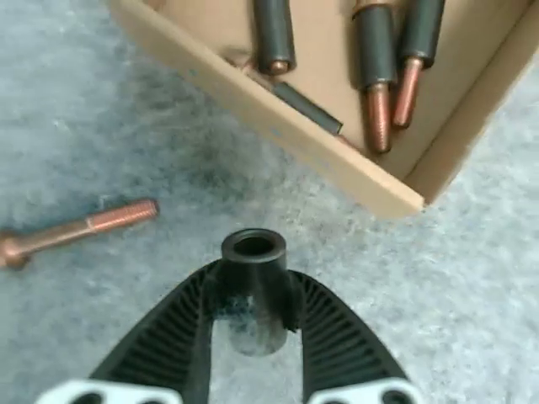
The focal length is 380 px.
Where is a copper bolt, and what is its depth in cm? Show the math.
Pixel: (407, 96)
Opposite edges: (400, 127), (415, 58)
Apparent size = sqrt((415 - 400)**2 + (127 - 58)**2) = 71 px
Actual size ~ 3.2 cm
Depth = focal length * actual size / apparent size = 380 * 3.2 / 71 = 17.1 cm
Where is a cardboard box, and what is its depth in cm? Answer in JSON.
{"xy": [489, 39], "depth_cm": 18.7}
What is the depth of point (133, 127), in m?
0.19
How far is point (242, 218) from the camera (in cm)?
18.2
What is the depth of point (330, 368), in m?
0.08
